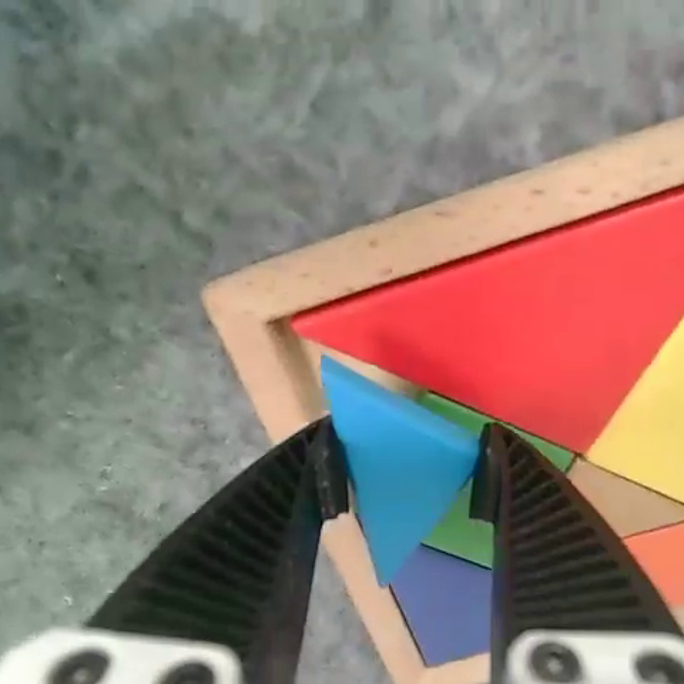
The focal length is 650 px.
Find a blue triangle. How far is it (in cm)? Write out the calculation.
Location: (411, 459)
Endpoints: (349, 472), (478, 437)
Size in the image = √((478 - 349)² + (472 - 437)²) = 134 px
Real size ≈ 2.4 cm
Depth = focal length · real size / size in the image = 650 · 2.4 / 134 = 11.6 cm
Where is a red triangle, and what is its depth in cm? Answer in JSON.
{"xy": [535, 331], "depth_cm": 12.7}
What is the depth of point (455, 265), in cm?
12.2
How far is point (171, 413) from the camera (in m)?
0.139
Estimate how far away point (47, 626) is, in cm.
16.2
